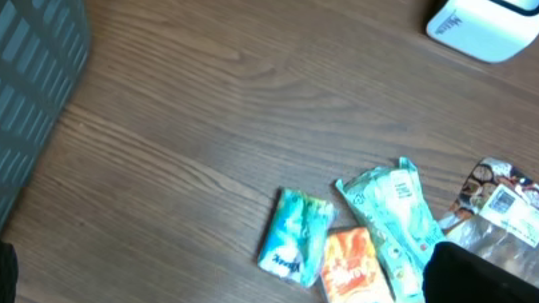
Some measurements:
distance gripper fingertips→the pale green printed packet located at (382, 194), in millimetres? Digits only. 348
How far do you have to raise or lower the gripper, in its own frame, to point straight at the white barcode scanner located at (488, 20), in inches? down by 1.3
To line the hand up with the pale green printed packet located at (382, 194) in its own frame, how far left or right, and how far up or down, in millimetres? right by 155, down by 177
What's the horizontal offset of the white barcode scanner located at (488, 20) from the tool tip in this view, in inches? right by 10.3
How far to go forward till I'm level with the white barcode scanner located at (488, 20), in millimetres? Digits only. 336
